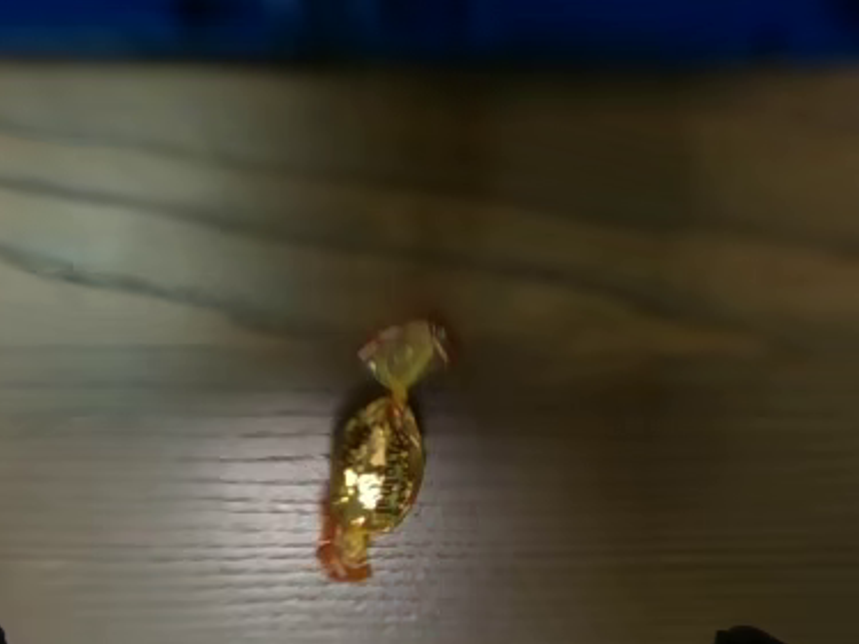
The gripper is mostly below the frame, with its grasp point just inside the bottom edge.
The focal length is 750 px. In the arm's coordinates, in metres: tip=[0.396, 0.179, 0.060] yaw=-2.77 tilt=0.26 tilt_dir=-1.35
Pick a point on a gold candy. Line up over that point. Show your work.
Gold candy: at (379, 450)
Spot straight below the gripper: (356, 475)
Error right in the image ≈ 0.004 m
Error up in the image ≈ 0.006 m
Image right, in the arm's axes = (cos(yaw), sin(yaw)) = (cos(-2.77), sin(-2.77)) = (-0.932, -0.363)
Image up, in the arm's axes = (-sin(yaw), cos(yaw)) = (0.363, -0.932)
Move = error right * image right + error up * image up = 0.004 * (-0.932, -0.363) + 0.006 * (0.363, -0.932) = (-0.002, -0.007) m
Target = tip + move = (0.396, 0.179) + (-0.002, -0.007) = (0.394, 0.172) m
Distance to move = sqrt((-0.002)^2 + (-0.007)^2) = 0.007 m
Lined up already (within 0.02 m)? 0.007 < 0.02, so yes
